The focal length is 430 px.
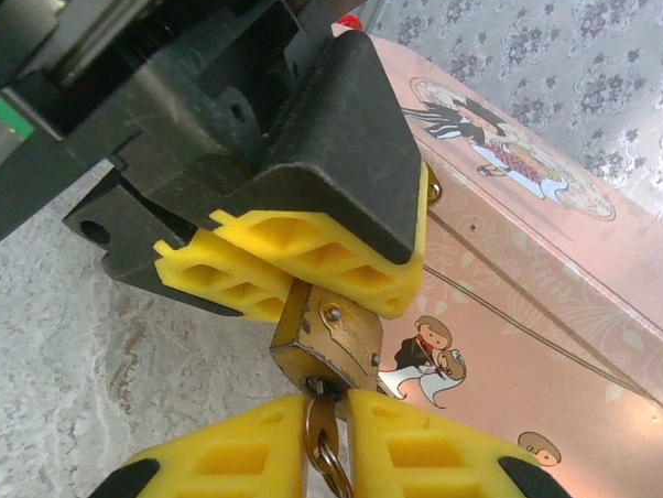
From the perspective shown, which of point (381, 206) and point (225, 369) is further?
point (225, 369)

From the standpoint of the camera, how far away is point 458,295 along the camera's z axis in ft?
0.47

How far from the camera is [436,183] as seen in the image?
0.446 feet

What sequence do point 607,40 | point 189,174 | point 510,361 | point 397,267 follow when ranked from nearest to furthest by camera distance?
1. point 189,174
2. point 397,267
3. point 510,361
4. point 607,40

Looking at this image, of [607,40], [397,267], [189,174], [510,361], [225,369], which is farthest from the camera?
[607,40]

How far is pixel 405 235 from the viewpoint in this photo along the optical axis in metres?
0.08

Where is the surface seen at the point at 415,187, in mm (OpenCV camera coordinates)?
(19, -14, 96)

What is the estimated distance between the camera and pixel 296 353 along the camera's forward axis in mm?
86

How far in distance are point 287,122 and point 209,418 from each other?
0.376 feet

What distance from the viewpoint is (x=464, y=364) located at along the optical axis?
0.15 meters

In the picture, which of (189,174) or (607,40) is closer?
(189,174)

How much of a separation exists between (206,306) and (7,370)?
78 millimetres

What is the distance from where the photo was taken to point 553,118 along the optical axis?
55.3 cm

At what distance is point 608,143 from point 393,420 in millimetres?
568

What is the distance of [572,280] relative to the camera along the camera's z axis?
0.412ft

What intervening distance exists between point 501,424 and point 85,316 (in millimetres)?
154

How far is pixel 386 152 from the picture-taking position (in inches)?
3.43

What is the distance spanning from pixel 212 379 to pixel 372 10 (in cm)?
69.8

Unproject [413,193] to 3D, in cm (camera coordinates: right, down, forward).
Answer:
(1.8, -1.2, 9.4)

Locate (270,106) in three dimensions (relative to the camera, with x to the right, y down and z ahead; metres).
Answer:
(-0.011, -0.026, 0.078)

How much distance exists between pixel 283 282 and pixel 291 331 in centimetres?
1.4

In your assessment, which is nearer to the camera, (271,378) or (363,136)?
(363,136)

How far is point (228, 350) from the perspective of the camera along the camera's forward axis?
0.17 meters
